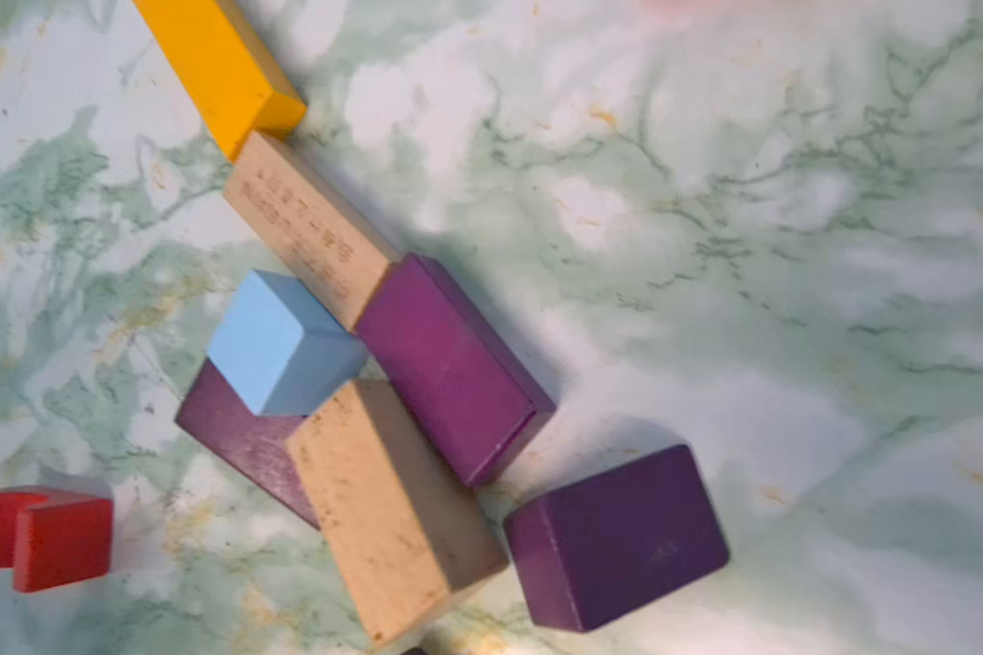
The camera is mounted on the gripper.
Would the red U-block @ (32, 532) sit on the right once the photo is rotated through 180 degrees?
Yes
To move the purple wedge away from the middle of the image, do I slide it right or left?
Left
Horizontally speaking, is the red U-block @ (32, 532) between the tan bar and the right edge of the image?
No
Suppose the image were accidentally flipped top-to-bottom. On which side of centre would the purple wedge then be, left or right?
Left
